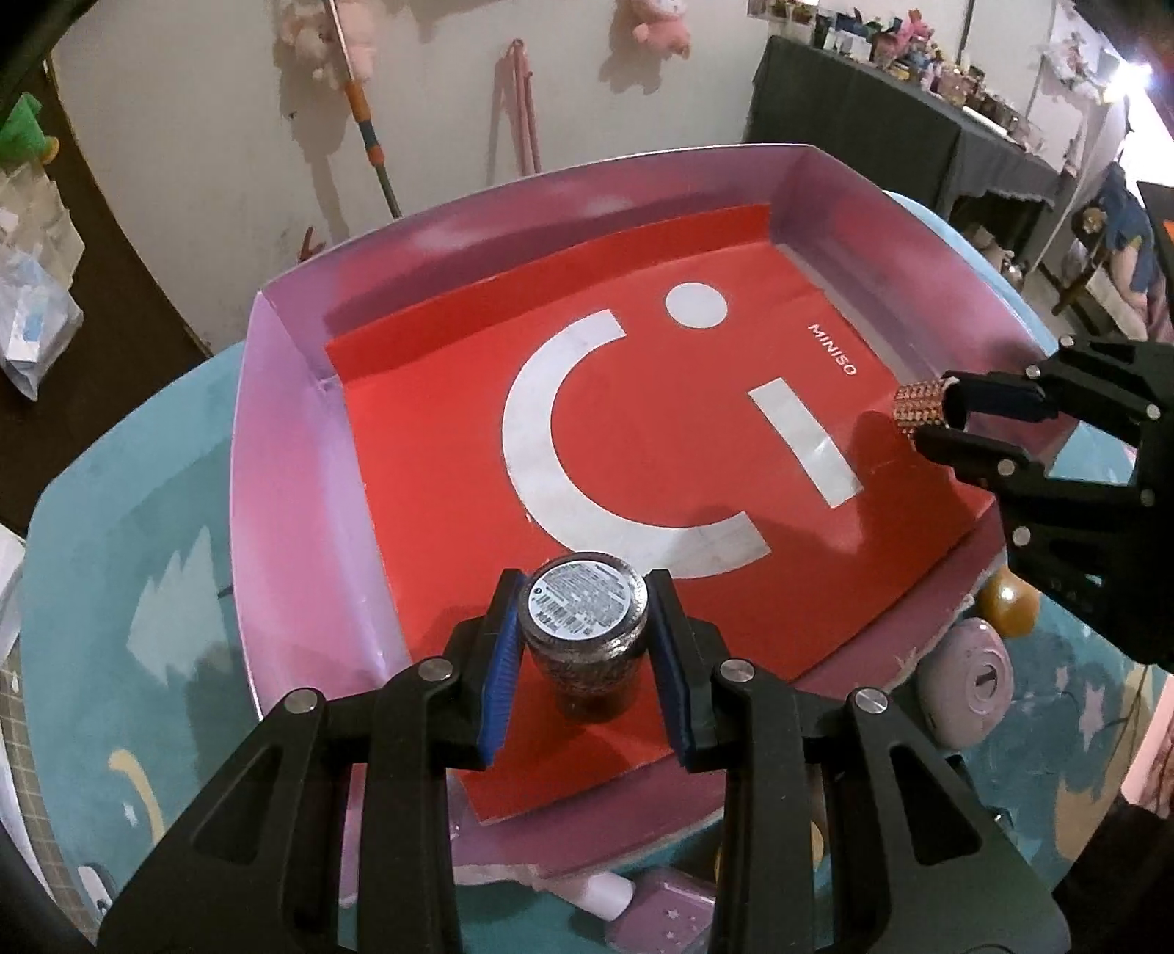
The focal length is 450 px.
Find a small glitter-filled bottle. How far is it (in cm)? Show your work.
Position in the image: (585, 604)
Edges: (524, 637), (641, 637)
Size in pixels = 641 - 524 = 117 px
Physical size ≈ 2.6 cm
Distance = focal length * physical size / size in pixels = 450 * 2.6 / 117 = 10.0 cm
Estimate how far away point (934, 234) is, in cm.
15.6
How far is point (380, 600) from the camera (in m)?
0.152
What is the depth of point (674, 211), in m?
0.212
